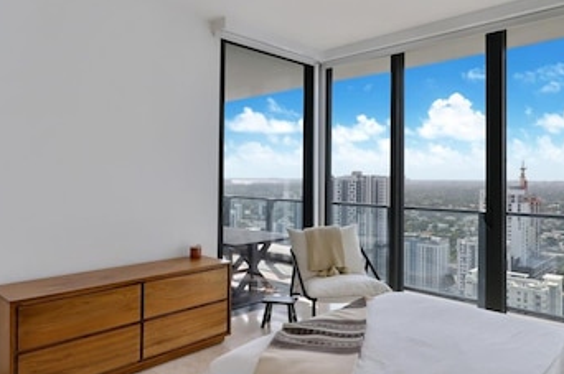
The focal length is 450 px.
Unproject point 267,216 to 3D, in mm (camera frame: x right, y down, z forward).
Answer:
(-132, 301, 4624)

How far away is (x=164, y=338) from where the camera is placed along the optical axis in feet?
10.5

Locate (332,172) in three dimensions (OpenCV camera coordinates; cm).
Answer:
(58, -17, 498)

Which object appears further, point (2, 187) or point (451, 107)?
point (451, 107)

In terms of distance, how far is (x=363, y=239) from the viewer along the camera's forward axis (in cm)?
474

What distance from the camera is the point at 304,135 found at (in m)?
4.92

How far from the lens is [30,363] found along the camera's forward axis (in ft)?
8.50

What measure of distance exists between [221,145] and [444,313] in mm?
2457

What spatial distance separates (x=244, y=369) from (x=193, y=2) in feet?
9.46

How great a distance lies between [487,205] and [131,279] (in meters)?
2.89

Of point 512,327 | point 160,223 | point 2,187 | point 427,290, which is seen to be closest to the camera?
point 512,327

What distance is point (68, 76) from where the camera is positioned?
3111 millimetres

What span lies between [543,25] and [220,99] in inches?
109

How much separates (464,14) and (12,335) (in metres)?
3.96

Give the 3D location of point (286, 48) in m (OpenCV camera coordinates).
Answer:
(0.05, -1.43, 4.54)

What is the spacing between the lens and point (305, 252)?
12.7 feet

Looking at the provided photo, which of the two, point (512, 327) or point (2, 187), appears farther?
point (2, 187)

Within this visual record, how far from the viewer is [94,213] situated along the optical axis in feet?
10.8

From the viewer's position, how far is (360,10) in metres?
3.69

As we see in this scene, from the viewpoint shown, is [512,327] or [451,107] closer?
[512,327]

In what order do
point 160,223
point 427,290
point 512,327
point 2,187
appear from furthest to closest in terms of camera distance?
point 427,290 → point 160,223 → point 2,187 → point 512,327

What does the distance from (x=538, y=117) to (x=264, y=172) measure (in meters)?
2.51

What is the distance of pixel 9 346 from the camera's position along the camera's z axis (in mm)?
2548
